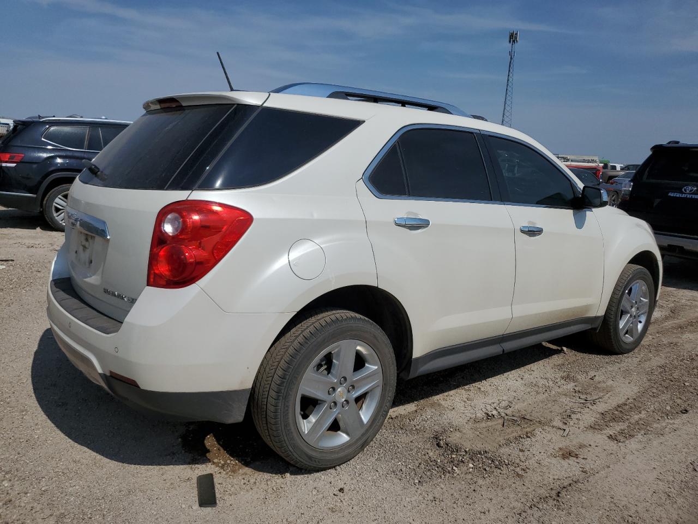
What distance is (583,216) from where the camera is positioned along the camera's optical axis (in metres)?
4.16

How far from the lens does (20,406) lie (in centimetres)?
338

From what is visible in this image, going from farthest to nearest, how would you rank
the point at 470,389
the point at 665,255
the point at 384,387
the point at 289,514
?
the point at 665,255, the point at 470,389, the point at 384,387, the point at 289,514

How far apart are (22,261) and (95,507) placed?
4.99 metres

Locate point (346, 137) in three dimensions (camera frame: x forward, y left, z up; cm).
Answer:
(291, 2, 63)

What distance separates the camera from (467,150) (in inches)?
140

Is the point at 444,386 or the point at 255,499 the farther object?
the point at 444,386

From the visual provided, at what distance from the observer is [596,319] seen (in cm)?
443

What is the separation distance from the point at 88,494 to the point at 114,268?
1.02 meters

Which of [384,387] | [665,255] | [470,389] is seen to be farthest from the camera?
[665,255]

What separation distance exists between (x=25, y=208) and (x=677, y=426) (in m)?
9.08

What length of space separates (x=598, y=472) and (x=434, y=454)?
844mm

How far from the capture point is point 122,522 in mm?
2414

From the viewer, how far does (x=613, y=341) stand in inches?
183

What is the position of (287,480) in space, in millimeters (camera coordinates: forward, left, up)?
(2785, 297, -1055)

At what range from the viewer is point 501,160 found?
12.3ft

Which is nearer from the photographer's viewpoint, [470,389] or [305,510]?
[305,510]

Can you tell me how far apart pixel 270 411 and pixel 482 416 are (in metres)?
1.61

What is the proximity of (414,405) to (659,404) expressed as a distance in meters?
1.68

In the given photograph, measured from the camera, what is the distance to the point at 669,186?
7.63 meters

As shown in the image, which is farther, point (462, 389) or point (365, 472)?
point (462, 389)

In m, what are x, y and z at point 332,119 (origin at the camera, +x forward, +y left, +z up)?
(2.91, 0.08, 0.72)

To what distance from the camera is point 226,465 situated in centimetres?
288
